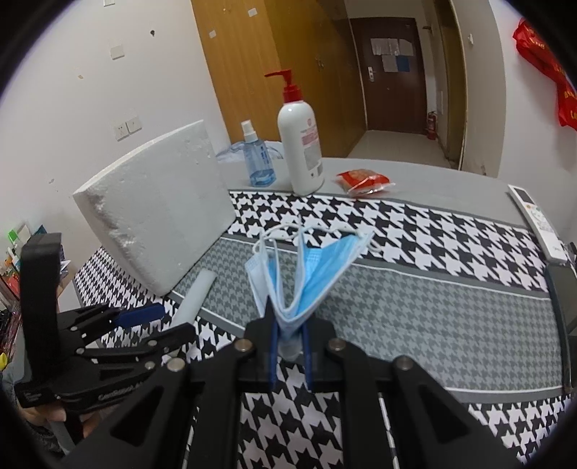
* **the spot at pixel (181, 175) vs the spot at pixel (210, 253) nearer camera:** The spot at pixel (181, 175)
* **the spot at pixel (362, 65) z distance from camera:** 2452mm
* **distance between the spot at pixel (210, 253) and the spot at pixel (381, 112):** 3753mm
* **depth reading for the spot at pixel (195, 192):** 253mm
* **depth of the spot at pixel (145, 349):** 122mm
